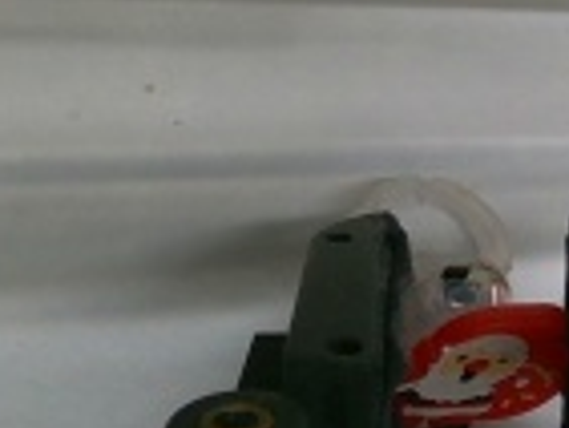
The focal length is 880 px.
**What's the distance from my viewpoint to point column 425, row 389?
[A] 27 centimetres
[B] 9 centimetres
[C] 16 centimetres**
B

**How far into the scene is point column 558, row 74, counting from the camera?
[A] 13 centimetres
[B] 27 centimetres**
A

**Not the pixel distance, the real one: how far is point column 546, row 171 from point column 288, row 232?
[A] 13 centimetres
[B] 7 centimetres
[C] 2 centimetres
[D] 4 centimetres**
D

**Say the depth of point column 546, row 171.
[A] 70 centimetres
[B] 12 centimetres
[C] 39 centimetres
[D] 22 centimetres**
B

**Camera distance of point column 199, row 163?
[A] 3 centimetres
[B] 12 centimetres
[C] 6 centimetres
[D] 23 centimetres**
B

**Checking: how far is point column 558, row 74 from point column 199, row 163?
[A] 23 centimetres
[B] 6 centimetres
[C] 11 centimetres
[D] 48 centimetres**
B

**Depth to point column 288, row 232, please.
[A] 7 centimetres
[B] 11 centimetres**
B

